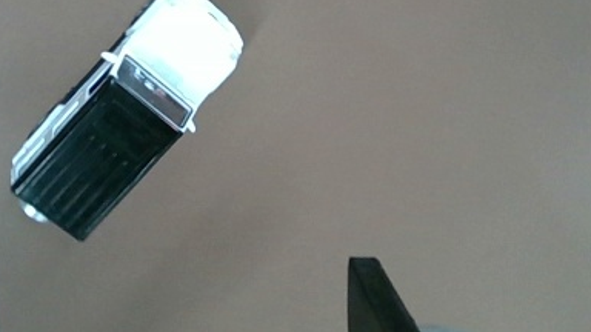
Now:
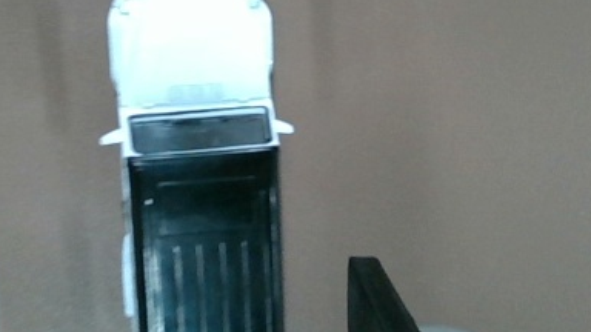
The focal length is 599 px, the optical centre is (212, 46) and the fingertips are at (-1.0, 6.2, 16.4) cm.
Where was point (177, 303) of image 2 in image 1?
[69, 162]
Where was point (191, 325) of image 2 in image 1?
[65, 177]
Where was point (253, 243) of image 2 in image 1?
[129, 166]
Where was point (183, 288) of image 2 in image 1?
[78, 158]
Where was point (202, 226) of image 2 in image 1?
[114, 138]
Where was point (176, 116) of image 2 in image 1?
[148, 74]
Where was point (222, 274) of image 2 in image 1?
[101, 166]
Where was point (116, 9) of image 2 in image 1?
out of view
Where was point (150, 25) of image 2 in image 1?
[175, 19]
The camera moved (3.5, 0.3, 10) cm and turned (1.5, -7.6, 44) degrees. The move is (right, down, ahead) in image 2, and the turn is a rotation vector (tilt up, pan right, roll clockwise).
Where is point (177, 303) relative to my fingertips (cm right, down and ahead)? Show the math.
In image 1: (69, 162)
Lens distortion: small
Corrected for the turn = (69, 162) rotated by (-1.5, 7.6, -44) degrees = (268, 213)
Parallax in x = 268 - 177 = 91 px
Pixels from centre = 268 - 212 = 56 px
Depth = (focal length × move right - pixels from centre × move ahead) / parallax = (599 × 3.5 - 56 × 10) / 91 = (2096.5 - 560) / 91 = 1536.5 / 91 = 16.9 cm
Right of the camera = (x - centre x) × depth / focal length = (177 - 212) × 16.9 / 599 = -1.0 cm
Down from the camera = (y - centre y) × depth / focal length = (303 - 46) × 16.9 / 599 = 7.3 cm
From the fingertips = (right, down, depth) - fingertips = (-1.0, 7.3, 16.9) - (-1.0, 6.2, 16.4) = (0.0, 1.1, 0.5) cm
Would closing now pinch that exact spot? maybe
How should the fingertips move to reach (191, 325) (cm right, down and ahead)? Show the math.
In image 1: (65, 177)
Lens distortion: small
Corrected for the turn = (65, 177) rotated by (-1.5, 7.6, -44) degrees = (275, 227)
Parallax in y = 227 - 325 = -98 px
Pixels from centre = 227 - 46 = 181 px
Depth = (focal length × move down - pixels from centre × move ahead) / parallax = (599 × 0.3 - 181 × 10) / (-98) = (179.7 - 1810) / (-98) = -1630.3 / (-98) = 16.6 cm
Right of the camera = (x - centre x) × depth / focal length = (191 - 212) × 16.6 / 599 = -0.6 cm
Down from the camera = (y - centre y) × depth / focal length = (325 - 46) × 16.6 / 599 = 7.7 cm
From the fingertips = (right, down, depth) - fingertips = (-0.6, 7.7, 16.6) - (-1.0, 6.2, 16.4) = (0.4, 1.5, 0.2) cm
Would closing now pinch that exact spot? maybe
